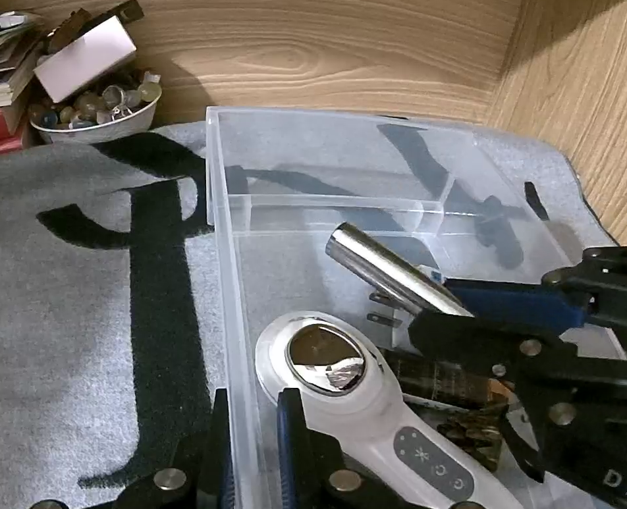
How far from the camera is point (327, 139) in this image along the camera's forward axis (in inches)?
8.71

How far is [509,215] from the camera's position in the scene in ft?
0.680

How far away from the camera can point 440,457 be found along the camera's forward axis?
14.0cm

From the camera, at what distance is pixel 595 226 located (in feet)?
1.152

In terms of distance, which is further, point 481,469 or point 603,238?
point 603,238

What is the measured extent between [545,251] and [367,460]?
0.431 feet

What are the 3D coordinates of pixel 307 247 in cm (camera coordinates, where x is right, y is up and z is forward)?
(-0.4, 0.4, 24.4)

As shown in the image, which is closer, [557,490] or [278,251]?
[557,490]

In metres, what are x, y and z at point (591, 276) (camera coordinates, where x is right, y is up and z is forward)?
(0.105, -0.005, 0.126)

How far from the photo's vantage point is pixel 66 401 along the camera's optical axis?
0.144 m

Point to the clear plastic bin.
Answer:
[249,335]

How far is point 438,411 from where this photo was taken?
0.171 meters

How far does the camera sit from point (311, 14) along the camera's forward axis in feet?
1.129

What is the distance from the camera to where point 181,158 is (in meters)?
0.278

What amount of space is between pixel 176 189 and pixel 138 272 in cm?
7.7

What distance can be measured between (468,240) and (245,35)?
26.8 centimetres

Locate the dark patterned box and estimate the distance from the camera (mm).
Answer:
[452,394], 171 mm

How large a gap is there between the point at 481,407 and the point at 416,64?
385mm
